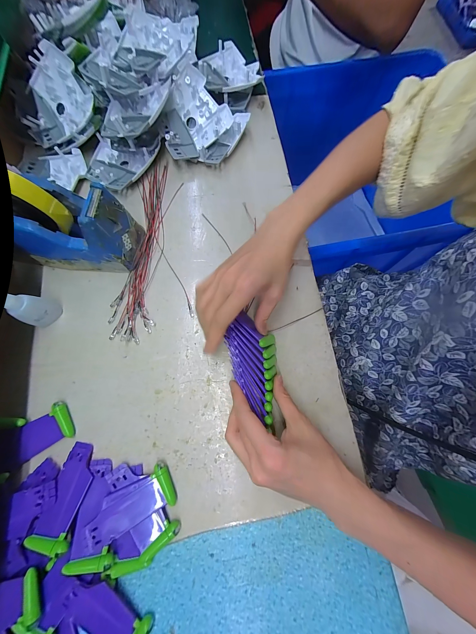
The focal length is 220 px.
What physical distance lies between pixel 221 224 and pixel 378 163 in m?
0.21

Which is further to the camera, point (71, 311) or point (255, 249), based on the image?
point (71, 311)

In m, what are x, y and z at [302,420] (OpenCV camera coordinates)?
(0.065, 0.103, 0.219)

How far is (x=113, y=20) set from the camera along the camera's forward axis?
0.36 metres

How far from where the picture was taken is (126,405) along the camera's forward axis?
0.27 m

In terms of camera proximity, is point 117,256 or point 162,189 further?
point 162,189

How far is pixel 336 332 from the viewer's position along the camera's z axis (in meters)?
0.38

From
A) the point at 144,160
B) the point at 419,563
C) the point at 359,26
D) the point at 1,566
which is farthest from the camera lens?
the point at 359,26

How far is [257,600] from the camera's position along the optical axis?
0.22m

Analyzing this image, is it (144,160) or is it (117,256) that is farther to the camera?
(144,160)

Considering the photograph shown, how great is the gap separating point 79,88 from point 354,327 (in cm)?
54.7

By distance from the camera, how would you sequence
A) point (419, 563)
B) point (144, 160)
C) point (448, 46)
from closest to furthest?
point (419, 563)
point (144, 160)
point (448, 46)

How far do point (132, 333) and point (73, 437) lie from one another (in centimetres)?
13.4

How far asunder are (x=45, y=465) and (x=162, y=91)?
50.5cm

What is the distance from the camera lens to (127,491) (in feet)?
0.76

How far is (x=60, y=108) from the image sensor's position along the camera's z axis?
33.0cm

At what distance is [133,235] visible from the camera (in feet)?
0.99

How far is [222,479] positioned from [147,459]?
89 millimetres

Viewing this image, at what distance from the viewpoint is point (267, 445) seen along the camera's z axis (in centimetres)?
19.2

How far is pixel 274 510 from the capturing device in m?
0.24

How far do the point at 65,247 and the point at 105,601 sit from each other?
1.220ft

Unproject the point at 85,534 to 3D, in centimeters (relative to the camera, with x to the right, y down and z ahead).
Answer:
(-15.0, 21.5, 21.6)

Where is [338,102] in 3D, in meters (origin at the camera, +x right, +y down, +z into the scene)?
(0.258, -0.550, 0.561)
